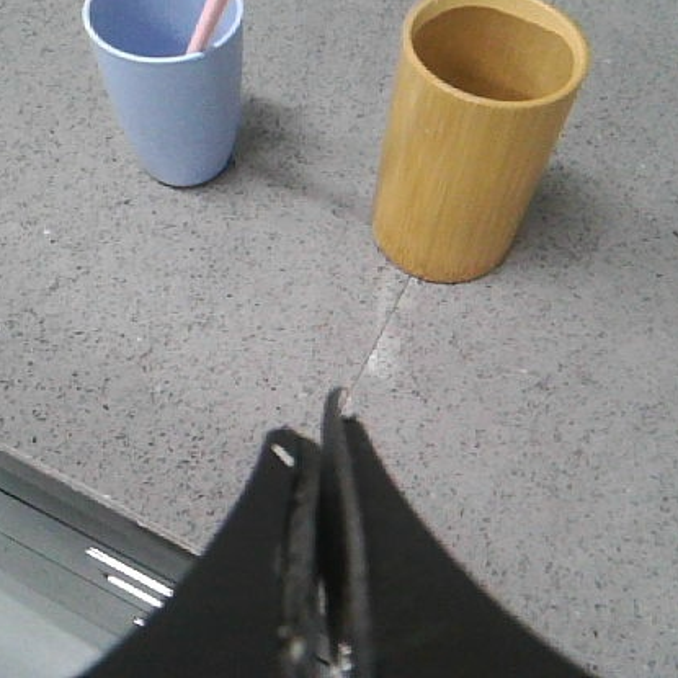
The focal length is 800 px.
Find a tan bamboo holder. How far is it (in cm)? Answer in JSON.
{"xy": [494, 61], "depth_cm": 39.9}
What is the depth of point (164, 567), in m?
0.414
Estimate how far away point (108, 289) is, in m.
0.427
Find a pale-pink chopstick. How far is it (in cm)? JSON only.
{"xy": [214, 7], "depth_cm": 34.8}
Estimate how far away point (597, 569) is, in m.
0.351
